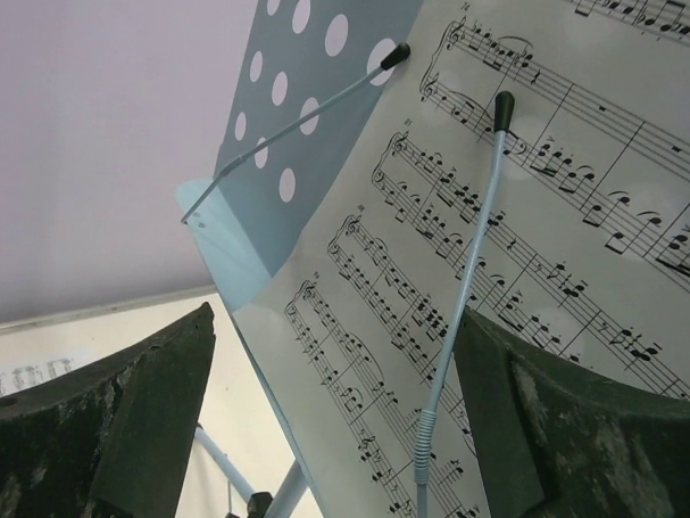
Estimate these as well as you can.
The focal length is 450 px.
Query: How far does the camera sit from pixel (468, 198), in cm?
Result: Approximately 15.7 cm.
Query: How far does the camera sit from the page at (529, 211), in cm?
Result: Approximately 13.8 cm.
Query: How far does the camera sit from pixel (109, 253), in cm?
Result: Approximately 78.8 cm.
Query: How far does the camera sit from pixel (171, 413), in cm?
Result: Approximately 11.5 cm.
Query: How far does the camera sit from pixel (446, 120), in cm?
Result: Approximately 16.7 cm.
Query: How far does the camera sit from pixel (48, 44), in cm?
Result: Approximately 54.6 cm.
